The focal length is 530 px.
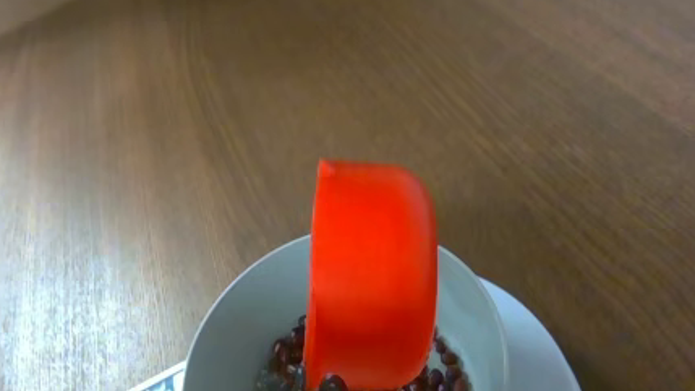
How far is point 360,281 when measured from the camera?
0.106 metres

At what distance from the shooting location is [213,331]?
21.2 cm

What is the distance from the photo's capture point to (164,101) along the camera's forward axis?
0.516m

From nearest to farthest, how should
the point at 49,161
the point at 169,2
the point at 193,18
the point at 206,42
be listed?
1. the point at 49,161
2. the point at 206,42
3. the point at 193,18
4. the point at 169,2

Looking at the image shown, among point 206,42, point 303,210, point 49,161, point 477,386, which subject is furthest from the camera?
point 206,42

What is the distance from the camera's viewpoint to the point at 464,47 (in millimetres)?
439

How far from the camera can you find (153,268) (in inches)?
14.31

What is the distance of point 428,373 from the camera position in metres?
0.219

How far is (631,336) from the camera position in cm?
25.0

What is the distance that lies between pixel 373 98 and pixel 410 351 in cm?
33.7

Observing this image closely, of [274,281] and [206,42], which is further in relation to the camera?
[206,42]

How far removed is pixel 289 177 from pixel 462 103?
5.43 inches

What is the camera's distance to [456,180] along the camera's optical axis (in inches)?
13.54

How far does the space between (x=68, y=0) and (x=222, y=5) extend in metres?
0.343

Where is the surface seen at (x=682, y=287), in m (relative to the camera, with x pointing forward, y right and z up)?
(0.260, 0.160, -0.044)

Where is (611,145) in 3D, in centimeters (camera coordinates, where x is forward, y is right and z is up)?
(33.0, 15.9, 3.0)

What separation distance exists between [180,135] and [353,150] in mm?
174

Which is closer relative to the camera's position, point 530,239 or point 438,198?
point 530,239

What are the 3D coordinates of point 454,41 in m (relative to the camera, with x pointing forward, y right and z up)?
(0.448, 0.088, 0.128)

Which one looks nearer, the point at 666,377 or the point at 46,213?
the point at 666,377

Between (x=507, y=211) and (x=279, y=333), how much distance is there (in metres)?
0.159

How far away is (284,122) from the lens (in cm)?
43.7

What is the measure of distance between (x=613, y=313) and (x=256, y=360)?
17.1 cm
